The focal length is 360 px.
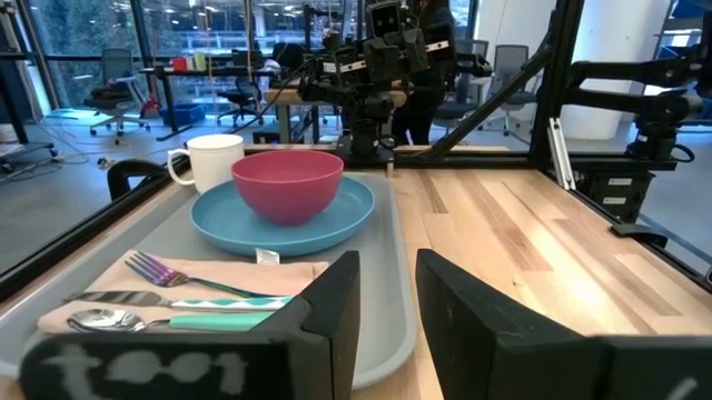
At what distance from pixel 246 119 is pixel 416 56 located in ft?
11.409

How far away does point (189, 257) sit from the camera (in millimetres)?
432

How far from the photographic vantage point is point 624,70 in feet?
2.337

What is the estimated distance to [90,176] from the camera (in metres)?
3.056

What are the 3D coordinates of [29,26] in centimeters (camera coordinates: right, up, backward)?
(-348.0, 187.6, -377.9)

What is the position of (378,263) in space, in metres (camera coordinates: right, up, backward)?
(0.023, -0.070, -0.416)

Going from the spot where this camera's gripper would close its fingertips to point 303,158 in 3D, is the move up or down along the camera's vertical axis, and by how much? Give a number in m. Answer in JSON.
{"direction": "up", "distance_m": 0.087}

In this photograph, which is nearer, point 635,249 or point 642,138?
point 635,249

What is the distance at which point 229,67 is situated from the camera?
135.54 inches

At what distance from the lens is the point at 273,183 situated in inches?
16.51

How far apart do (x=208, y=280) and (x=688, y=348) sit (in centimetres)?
39.3

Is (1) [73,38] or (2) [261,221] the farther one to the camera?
(1) [73,38]

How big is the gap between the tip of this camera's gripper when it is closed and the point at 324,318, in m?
0.048

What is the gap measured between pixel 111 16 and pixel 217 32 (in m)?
1.161

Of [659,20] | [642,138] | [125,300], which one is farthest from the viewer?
[659,20]

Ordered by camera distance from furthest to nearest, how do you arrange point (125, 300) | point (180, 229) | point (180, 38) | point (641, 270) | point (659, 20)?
point (180, 38) > point (659, 20) > point (180, 229) > point (641, 270) > point (125, 300)

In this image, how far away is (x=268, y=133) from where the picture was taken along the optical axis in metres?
2.836

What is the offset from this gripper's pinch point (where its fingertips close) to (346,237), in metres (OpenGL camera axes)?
(-0.025, -0.022, -0.330)

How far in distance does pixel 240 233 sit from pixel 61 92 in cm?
508.8

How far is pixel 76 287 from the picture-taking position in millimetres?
370

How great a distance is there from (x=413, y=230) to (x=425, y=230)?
17mm

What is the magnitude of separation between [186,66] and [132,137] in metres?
1.075

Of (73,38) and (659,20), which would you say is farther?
(73,38)

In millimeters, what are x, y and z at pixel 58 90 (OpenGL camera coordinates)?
(-3469, 1305, -4115)

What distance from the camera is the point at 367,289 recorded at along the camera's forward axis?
0.373 m

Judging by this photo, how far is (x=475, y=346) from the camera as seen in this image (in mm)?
66

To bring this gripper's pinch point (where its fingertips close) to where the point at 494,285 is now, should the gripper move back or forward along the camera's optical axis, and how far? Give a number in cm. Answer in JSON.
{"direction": "forward", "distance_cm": 27.4}
